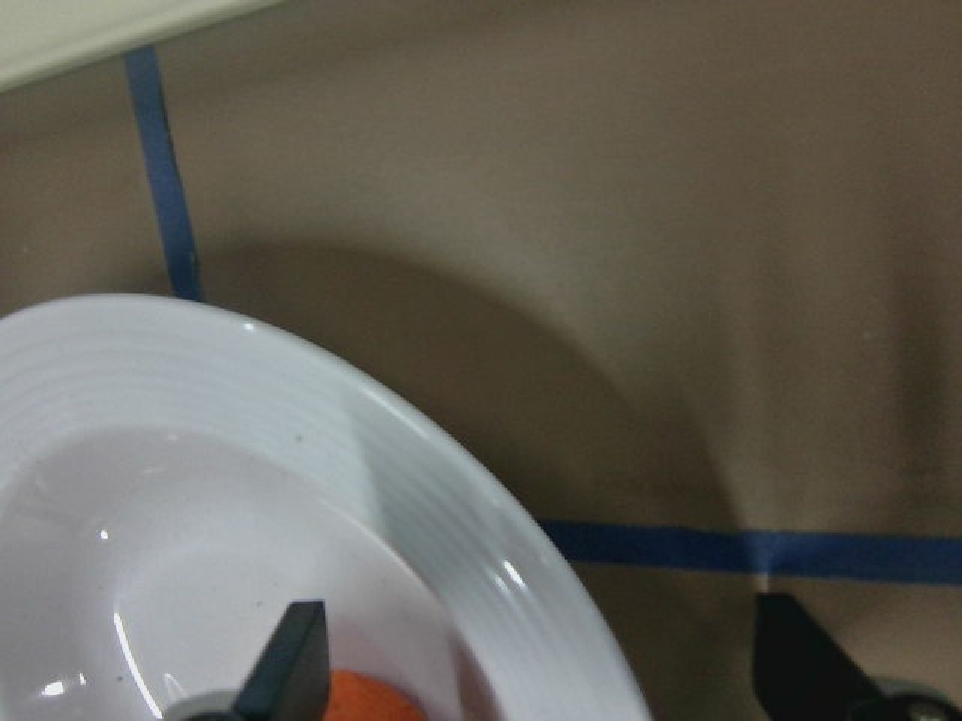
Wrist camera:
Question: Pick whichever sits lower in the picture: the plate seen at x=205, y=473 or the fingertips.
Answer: In the picture, the fingertips appear lower than the plate seen at x=205, y=473.

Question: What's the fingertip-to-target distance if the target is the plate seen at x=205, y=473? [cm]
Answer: Close to 8.9 centimeters.

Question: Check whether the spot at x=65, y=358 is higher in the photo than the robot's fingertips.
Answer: Yes.

